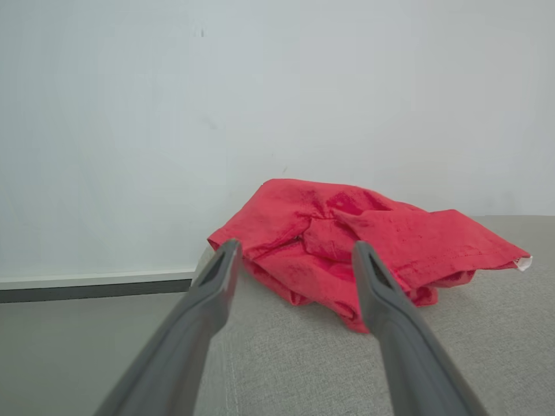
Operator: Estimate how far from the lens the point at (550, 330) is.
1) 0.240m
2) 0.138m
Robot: 1
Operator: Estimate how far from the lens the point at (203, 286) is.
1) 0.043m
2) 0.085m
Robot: 2
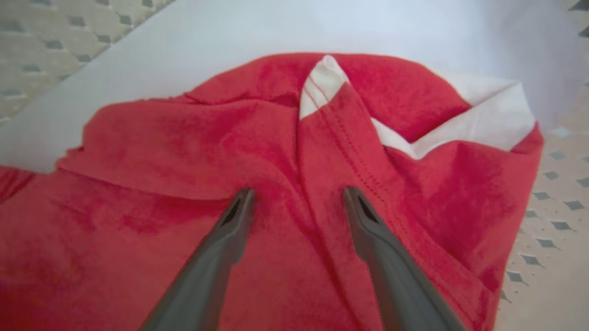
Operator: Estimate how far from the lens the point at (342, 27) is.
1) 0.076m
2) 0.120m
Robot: 2
